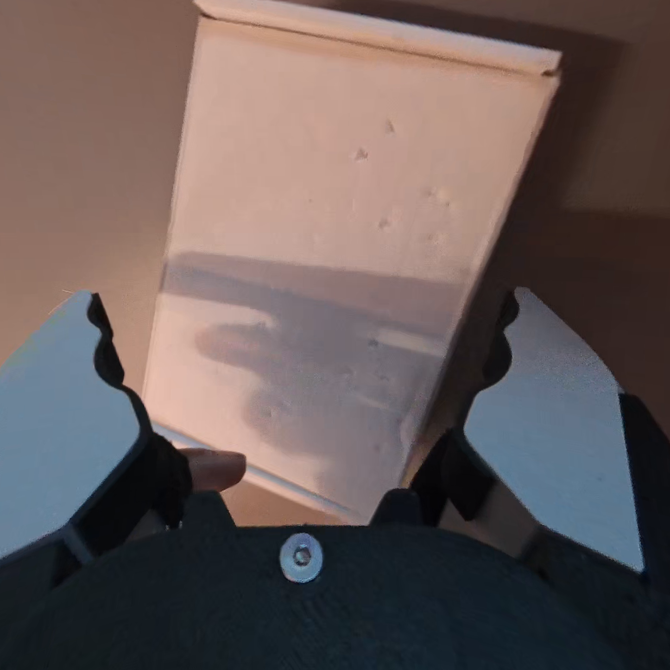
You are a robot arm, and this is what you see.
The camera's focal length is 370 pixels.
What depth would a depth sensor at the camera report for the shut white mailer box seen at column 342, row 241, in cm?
From the viewpoint of this photo, the shut white mailer box seen at column 342, row 241 is 11.4 cm away.
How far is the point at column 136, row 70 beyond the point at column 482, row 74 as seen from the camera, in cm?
The front-to-back separation from the point at column 482, row 74 back to the point at column 136, row 70 is 6.6 cm.
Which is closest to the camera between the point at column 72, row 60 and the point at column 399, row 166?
The nearer to the camera, of the point at column 72, row 60 and the point at column 399, row 166, is the point at column 399, row 166.
